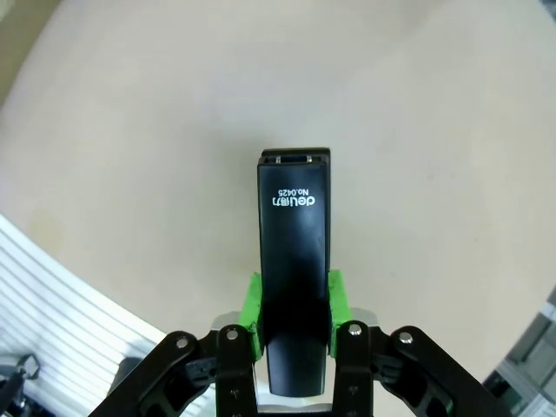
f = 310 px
- viewer distance to the surface at (56, 204): 25.0 centimetres
- the black stapler at (293, 226) distance to camera: 12.4 centimetres
- sensor-to-surface at (376, 243) distance: 29.2 centimetres
- the surface at (214, 231) range from camera: 27.2 centimetres
